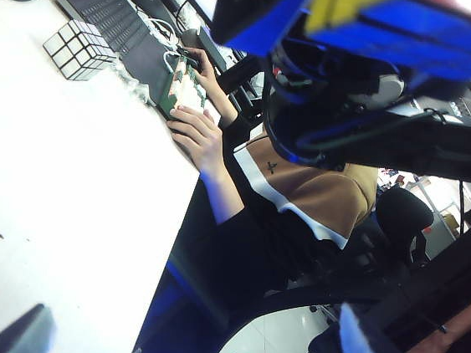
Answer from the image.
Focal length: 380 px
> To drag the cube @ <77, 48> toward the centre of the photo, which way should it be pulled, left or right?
Right.
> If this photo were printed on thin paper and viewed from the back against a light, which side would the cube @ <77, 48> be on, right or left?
Right.
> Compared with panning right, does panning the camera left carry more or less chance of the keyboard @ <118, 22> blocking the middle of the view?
More.
